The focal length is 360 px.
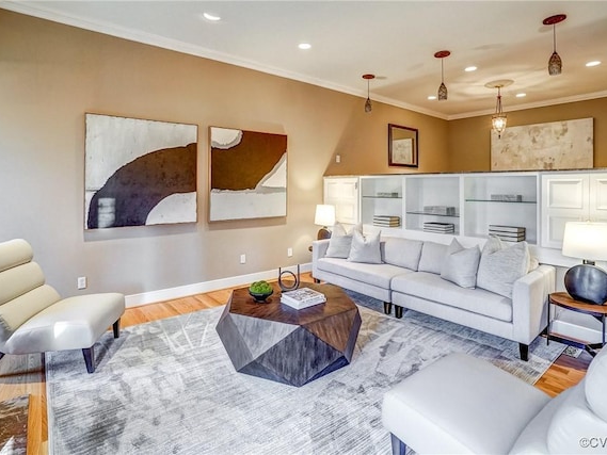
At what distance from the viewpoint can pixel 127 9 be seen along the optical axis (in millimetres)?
3282

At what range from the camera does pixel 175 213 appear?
13.6 feet

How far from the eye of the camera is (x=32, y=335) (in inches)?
96.9

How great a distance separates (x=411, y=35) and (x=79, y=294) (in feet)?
14.4

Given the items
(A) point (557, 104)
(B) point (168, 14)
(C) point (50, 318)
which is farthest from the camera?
(A) point (557, 104)

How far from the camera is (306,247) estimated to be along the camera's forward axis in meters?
5.58

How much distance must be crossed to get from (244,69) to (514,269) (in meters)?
3.86

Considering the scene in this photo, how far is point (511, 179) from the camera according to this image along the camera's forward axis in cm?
384

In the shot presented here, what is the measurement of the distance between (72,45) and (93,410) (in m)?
3.30

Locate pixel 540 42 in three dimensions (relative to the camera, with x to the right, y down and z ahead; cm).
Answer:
(264, -207, 399)

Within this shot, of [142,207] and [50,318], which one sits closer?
[50,318]

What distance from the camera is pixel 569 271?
286cm

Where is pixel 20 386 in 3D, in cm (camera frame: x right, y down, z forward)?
(-192, 108, 244)

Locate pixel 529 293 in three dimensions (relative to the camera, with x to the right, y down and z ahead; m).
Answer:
(1.72, 0.50, 2.72)

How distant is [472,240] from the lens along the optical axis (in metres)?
3.75

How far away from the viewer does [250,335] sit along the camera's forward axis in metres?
2.48

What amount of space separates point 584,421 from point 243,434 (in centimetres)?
156

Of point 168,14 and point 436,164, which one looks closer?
point 168,14

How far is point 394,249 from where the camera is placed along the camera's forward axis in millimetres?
4217

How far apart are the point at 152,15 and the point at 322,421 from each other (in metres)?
3.74

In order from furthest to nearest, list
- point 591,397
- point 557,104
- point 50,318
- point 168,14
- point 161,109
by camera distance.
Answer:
1. point 557,104
2. point 161,109
3. point 168,14
4. point 50,318
5. point 591,397

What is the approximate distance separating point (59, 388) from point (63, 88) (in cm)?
270
